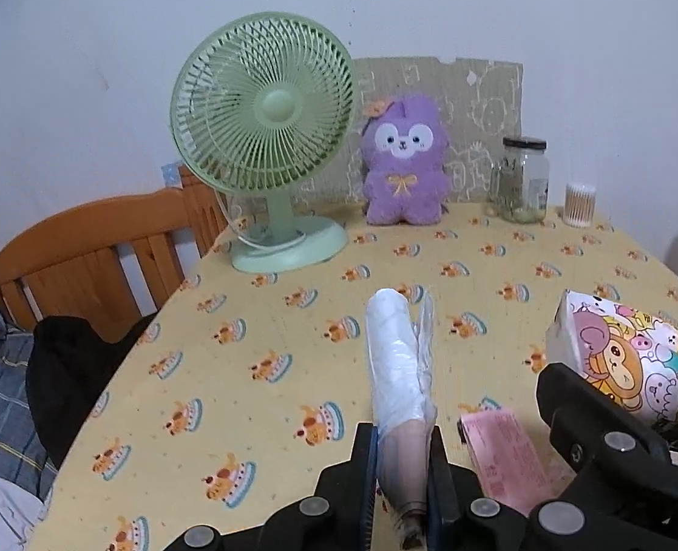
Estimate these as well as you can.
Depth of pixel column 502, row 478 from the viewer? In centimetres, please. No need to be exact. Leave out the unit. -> 18
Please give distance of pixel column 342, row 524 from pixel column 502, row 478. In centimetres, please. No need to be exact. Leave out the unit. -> 16
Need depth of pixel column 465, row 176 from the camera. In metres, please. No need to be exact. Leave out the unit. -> 0.66
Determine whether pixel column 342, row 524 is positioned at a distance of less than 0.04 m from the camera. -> no
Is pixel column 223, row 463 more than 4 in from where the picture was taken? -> yes
